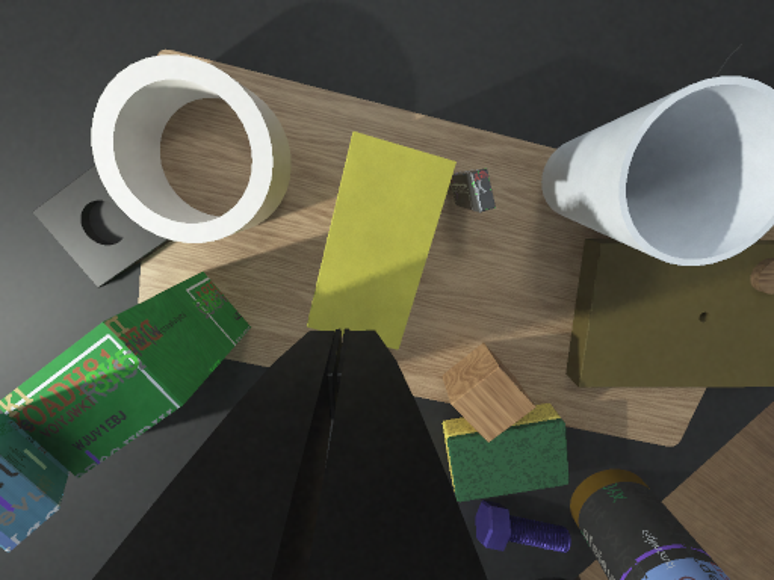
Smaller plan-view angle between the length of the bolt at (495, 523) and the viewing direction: 71°
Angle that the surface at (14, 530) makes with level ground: 45°
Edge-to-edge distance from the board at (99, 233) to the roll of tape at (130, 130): 6 millimeters
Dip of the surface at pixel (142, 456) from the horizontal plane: 0°
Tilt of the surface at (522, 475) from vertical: 90°
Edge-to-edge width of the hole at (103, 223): 30 millimeters
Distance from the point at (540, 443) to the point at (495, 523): 81 millimeters
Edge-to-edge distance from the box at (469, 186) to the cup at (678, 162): 45 millimeters
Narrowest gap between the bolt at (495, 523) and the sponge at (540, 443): 21 millimeters
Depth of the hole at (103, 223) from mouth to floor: 8 millimeters
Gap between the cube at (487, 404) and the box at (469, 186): 107 millimeters
